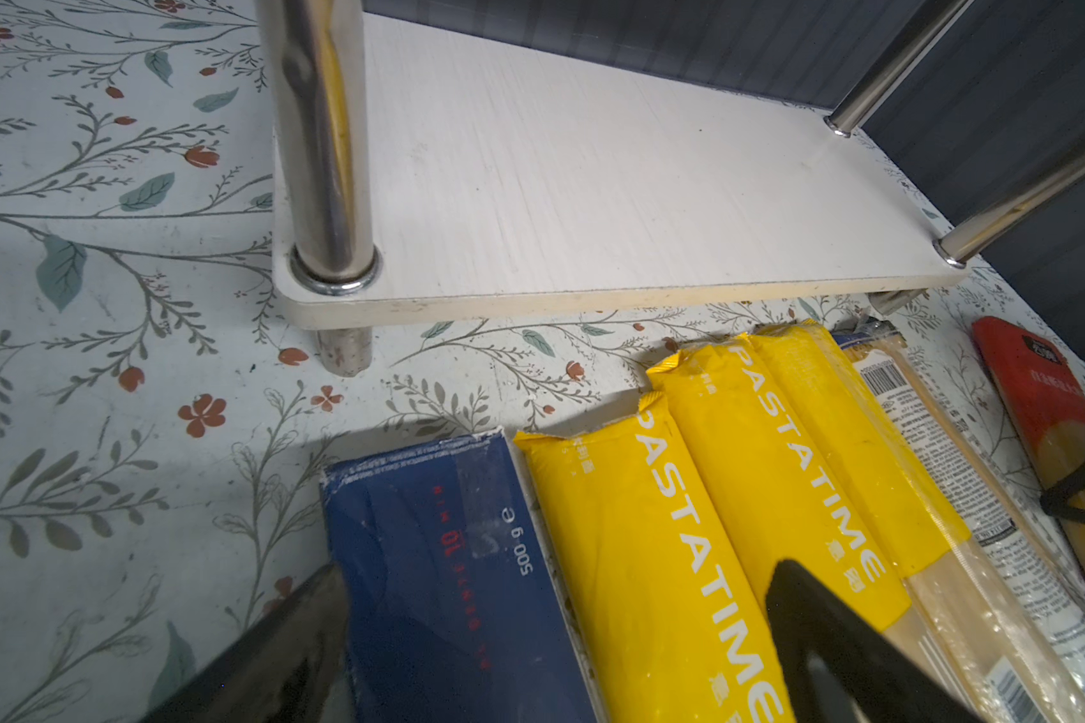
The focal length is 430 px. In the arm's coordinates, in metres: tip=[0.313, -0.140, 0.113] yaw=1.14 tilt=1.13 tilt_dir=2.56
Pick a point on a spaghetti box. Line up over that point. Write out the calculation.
Spaghetti box: pixel (461, 649)
Going straight down, the gripper lands at: (495, 622)
Gap right in the picture ≈ -0.010 m
Gap up in the picture ≈ -0.007 m
Picture right, in the arm's axes = (cos(yaw), sin(yaw)) = (cos(1.14), sin(1.14)) = (0.418, 0.909)
Picture up, in the arm's axes = (-sin(yaw), cos(yaw)) = (-0.909, 0.418)
Move = gap right × picture right + gap up × picture up = -0.010 × (0.418, 0.909) + (-0.007) × (-0.909, 0.418) = (0.002, -0.012) m
Target = tip + move = (0.313, -0.140) + (0.002, -0.012) = (0.315, -0.152) m
Distance to move = √(0.002² + (-0.012)²) = 0.012 m
Lined up to begin with (within 0.02 m)? 0.012 < 0.02, so yes
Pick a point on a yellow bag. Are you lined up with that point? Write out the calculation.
Yellow bag: pixel (674, 628)
Going straight down, the gripper lands at: (495, 622)
Gap right in the picture ≈ 0.074 m
Gap up in the picture ≈ 0.001 m
Picture right, in the arm's axes = (cos(yaw), sin(yaw)) = (cos(1.14), sin(1.14)) = (0.418, 0.909)
Picture up, in the arm's axes = (-sin(yaw), cos(yaw)) = (-0.909, 0.418)
Move = gap right × picture right + gap up × picture up = 0.074 × (0.418, 0.909) + 0.001 × (-0.909, 0.418) = (0.030, 0.068) m
Target = tip + move = (0.313, -0.140) + (0.030, 0.068) = (0.343, -0.072) m
Distance to move = √(0.030² + 0.068²) = 0.074 m
Lined up (within 0.02 m)? 0.074 ≥ 0.02, so no
